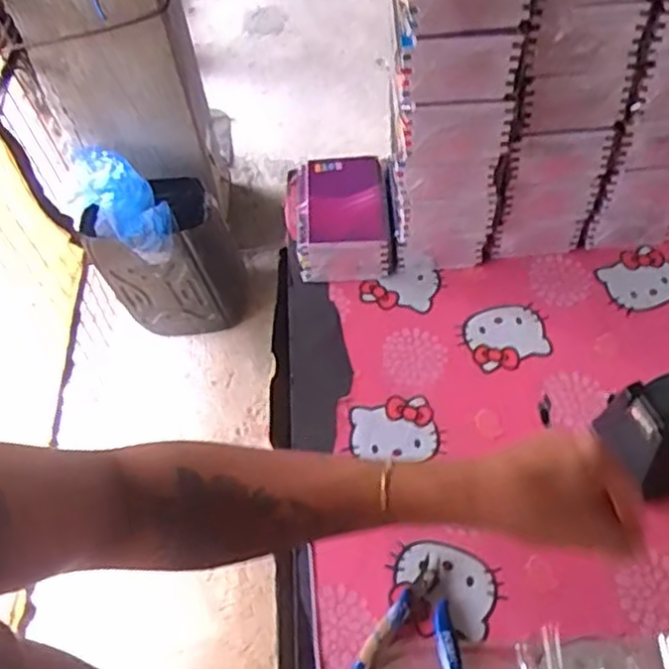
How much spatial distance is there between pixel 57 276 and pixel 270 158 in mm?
1008

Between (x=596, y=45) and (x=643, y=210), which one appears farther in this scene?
(x=643, y=210)

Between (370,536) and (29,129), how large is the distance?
52.96 inches

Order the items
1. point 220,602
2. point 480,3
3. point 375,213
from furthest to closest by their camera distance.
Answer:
point 220,602 → point 375,213 → point 480,3

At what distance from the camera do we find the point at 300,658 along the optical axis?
55.9 cm

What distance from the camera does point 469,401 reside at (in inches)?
26.34

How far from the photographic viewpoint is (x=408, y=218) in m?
0.70

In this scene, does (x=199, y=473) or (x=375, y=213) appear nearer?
(x=199, y=473)

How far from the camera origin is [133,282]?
1.70 meters

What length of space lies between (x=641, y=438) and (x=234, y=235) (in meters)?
1.69

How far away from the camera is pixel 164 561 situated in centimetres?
44.5

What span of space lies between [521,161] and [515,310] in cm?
15.6

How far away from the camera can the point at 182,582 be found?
148.1 cm

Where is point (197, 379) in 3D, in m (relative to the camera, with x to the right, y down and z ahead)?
(-0.357, 0.117, 1.834)

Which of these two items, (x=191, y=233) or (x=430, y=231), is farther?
(x=191, y=233)

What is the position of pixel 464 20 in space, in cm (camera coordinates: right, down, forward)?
(9.5, -23.0, 51.8)

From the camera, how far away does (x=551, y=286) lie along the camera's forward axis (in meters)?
0.74

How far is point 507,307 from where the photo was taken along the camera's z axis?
731 millimetres

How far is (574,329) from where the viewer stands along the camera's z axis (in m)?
0.71

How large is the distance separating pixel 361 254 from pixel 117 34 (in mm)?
1029

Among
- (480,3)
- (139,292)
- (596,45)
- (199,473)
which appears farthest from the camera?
(139,292)

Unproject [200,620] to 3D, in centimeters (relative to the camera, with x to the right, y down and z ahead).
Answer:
(-28.1, 59.9, 147.9)

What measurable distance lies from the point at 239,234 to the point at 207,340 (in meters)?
0.38
